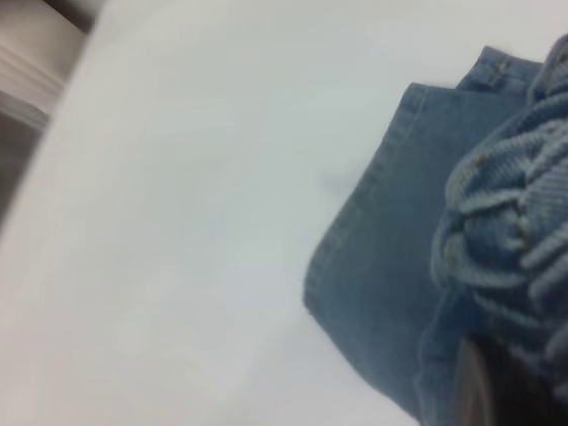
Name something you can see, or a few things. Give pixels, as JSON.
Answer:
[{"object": "ruffled waistband", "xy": [535, 215]}, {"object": "legs", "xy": [382, 266]}]

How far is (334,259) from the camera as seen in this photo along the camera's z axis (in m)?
0.419

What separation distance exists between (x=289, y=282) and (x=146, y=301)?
16.6 cm

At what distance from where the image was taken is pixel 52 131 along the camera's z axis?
0.809 m

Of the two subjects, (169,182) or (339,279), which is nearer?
(339,279)

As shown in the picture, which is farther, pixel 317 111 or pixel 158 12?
pixel 158 12

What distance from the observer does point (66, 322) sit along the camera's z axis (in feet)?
2.059

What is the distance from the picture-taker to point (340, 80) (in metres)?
0.483

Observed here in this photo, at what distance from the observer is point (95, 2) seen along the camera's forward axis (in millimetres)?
901

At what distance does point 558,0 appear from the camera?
1.242ft

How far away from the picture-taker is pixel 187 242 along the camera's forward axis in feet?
1.781

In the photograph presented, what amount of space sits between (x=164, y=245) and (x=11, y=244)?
12.20 inches

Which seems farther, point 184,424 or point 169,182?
point 169,182

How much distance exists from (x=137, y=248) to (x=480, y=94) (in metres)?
0.347

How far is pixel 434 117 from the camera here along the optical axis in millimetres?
408

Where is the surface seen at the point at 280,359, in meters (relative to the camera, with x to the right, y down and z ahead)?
(-0.002, 0.101, 0.430)

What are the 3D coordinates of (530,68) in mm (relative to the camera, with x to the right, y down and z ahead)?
(147, -86, 373)

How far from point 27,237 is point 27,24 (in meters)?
0.315
